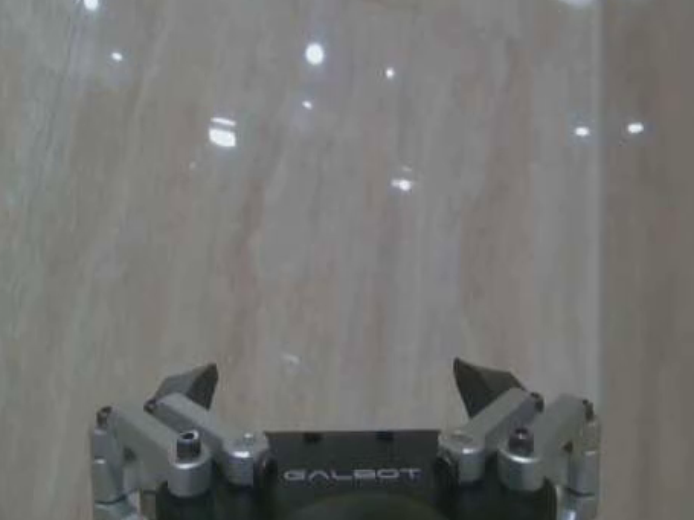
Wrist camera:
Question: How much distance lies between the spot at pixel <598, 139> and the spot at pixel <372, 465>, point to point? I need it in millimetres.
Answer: 560

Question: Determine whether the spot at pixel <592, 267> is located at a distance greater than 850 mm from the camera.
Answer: No

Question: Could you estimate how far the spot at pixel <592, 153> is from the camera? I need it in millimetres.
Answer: 588

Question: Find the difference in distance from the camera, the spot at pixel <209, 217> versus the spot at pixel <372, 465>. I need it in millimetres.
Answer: 383

